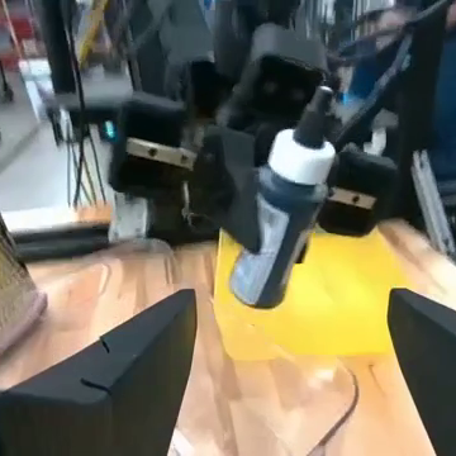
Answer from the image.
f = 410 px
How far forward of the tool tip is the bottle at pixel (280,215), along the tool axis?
81 mm.

